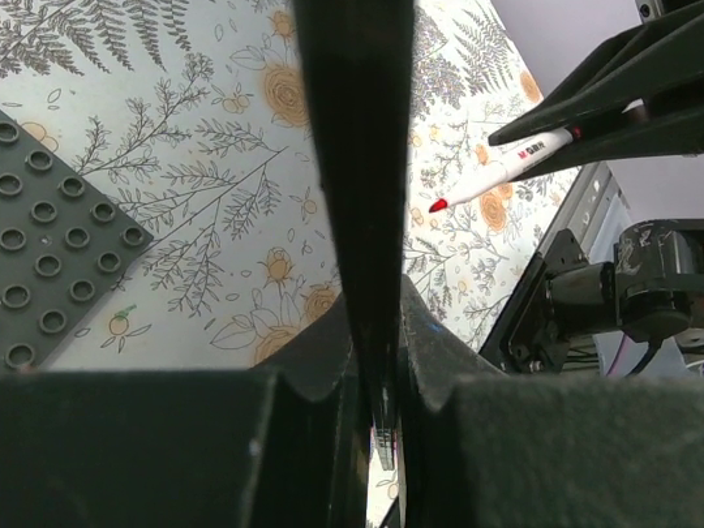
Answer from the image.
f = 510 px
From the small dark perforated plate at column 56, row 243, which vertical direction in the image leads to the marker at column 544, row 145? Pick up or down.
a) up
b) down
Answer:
a
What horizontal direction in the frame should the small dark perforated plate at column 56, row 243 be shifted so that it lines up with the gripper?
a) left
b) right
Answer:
b
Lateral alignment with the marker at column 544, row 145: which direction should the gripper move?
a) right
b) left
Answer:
a
